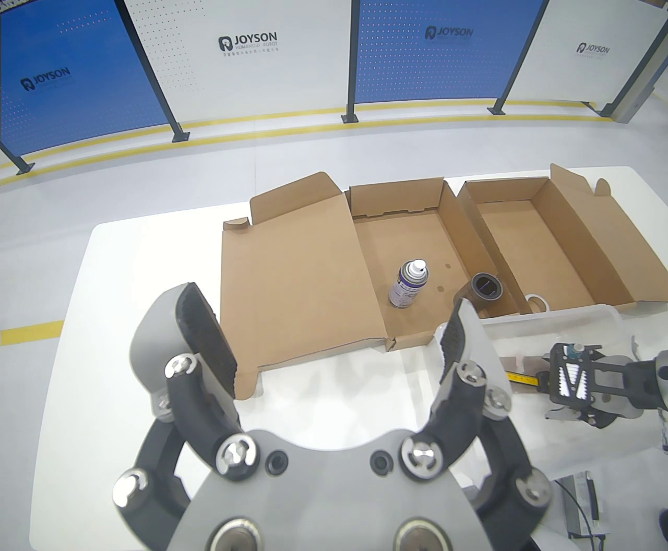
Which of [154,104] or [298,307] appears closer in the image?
[298,307]

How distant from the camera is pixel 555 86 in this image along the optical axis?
2116 millimetres

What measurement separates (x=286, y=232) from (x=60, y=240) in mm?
1949

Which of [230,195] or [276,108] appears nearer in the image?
[230,195]

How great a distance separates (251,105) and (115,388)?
234.3cm

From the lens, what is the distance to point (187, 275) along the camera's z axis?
0.487m

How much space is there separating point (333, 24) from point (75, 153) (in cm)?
229.5

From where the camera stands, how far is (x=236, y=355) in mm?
405

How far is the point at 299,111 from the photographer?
2.119 m

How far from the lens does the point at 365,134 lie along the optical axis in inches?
79.67

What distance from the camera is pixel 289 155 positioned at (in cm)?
190.4

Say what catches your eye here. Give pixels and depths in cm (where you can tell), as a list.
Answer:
- spray can [406, 284]: 38.3 cm
- black roll [485, 288]: 41.0 cm
- small white ring [535, 301]

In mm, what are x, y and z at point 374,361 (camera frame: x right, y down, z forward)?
(77, 125, 410)

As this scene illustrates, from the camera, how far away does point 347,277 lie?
42.0 centimetres

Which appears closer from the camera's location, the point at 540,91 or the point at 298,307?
the point at 298,307

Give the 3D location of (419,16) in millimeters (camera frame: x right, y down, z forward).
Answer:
(647, -1909, 1628)

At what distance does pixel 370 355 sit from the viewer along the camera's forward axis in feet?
1.363

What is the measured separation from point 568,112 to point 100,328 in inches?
149.04
